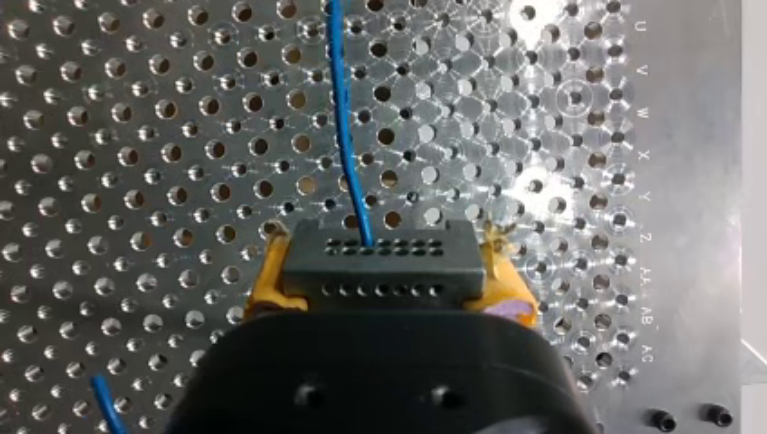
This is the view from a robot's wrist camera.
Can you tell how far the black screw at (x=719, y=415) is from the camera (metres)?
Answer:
0.278
